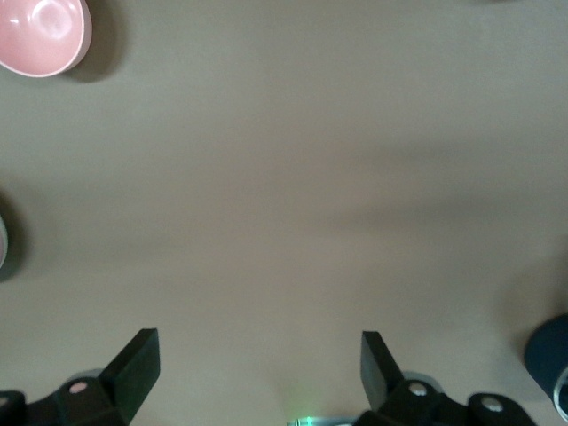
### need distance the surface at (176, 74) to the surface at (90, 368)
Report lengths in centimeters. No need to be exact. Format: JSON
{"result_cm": 54}

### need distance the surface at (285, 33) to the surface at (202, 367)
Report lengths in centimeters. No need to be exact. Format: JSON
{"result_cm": 57}

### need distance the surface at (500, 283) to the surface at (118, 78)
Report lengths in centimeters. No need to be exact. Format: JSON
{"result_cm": 66}

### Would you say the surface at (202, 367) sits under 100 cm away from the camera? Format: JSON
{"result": true}

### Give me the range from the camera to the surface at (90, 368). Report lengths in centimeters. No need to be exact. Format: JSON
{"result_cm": 63}

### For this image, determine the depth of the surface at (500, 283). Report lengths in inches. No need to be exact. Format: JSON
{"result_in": 22}

